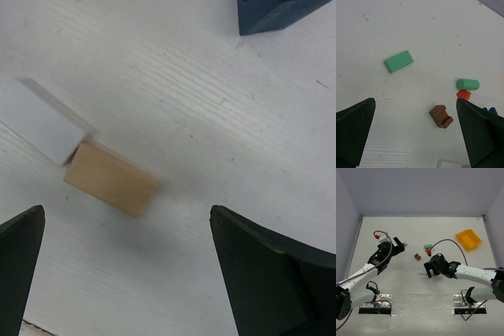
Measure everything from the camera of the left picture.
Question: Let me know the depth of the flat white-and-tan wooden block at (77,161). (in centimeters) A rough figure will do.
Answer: It's about 18 centimeters away.

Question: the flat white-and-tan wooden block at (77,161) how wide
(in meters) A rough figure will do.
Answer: My estimate is 0.03 meters.

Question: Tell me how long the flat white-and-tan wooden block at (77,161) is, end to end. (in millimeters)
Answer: Estimated 59 millimeters.

